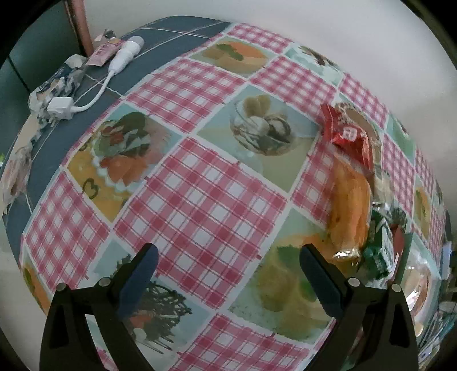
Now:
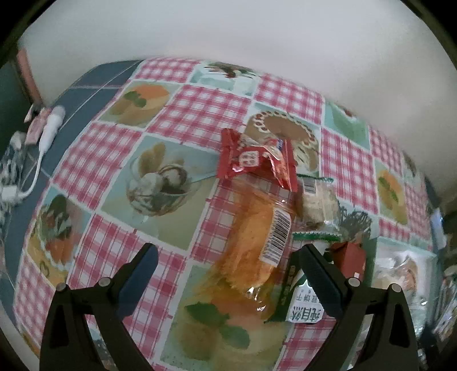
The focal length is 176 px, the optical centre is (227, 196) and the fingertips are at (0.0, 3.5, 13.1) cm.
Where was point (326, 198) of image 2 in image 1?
[387, 187]
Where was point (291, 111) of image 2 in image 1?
[364, 110]
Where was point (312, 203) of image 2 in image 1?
[380, 187]
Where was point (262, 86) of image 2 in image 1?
[345, 81]
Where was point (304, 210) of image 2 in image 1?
[375, 189]
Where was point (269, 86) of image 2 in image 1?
[350, 83]
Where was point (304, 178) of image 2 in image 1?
[374, 166]
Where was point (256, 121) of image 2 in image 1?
[340, 108]
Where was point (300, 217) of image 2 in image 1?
[372, 193]
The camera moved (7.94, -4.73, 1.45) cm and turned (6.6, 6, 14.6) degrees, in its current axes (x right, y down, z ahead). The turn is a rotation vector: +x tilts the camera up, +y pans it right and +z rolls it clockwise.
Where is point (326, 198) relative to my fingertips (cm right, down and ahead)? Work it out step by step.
Match in image 1: (387, 187)
Lens distortion: too large to triangulate
Depth by eye ≈ 17.2 cm
Right of the camera ≈ 10.8 cm
Down from the camera ≈ 0.3 cm
Offset = (right, down, depth) − fingertips = (10.8, 0.3, 17.2) − (0.0, 3.5, 13.1) = (10.8, -3.2, 4.1) cm
Between the fingers? no
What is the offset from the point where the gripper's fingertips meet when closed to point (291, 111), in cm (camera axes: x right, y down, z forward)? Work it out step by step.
Match in image 1: (364, 110)
Lens distortion: too large to triangulate
Depth by eye ≈ 24.8 cm
Right of the camera ≈ 10.3 cm
Down from the camera ≈ -13.8 cm
Offset = (right, down, depth) − fingertips = (10.3, -13.8, 24.8) − (0.0, 3.5, 13.1) = (10.3, -17.3, 11.7) cm
Between the fingers? no
